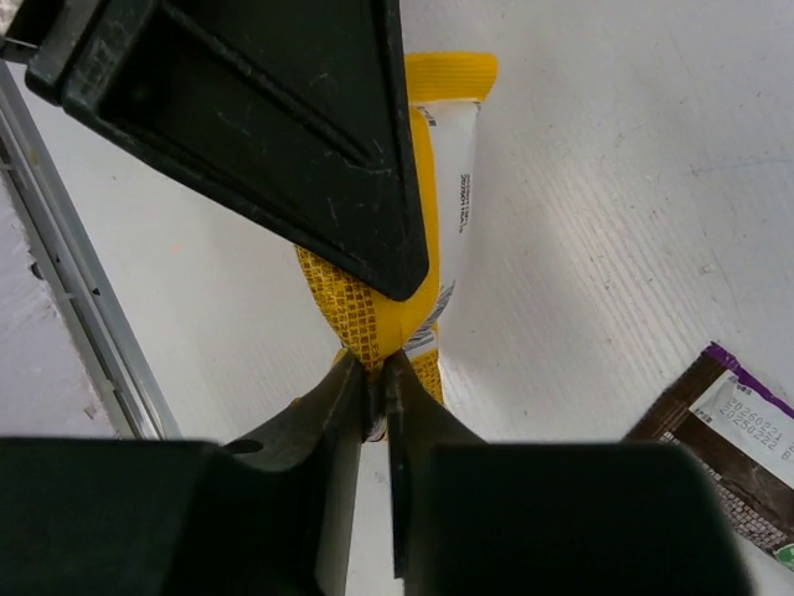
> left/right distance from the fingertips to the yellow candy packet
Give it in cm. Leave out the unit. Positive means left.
0.3
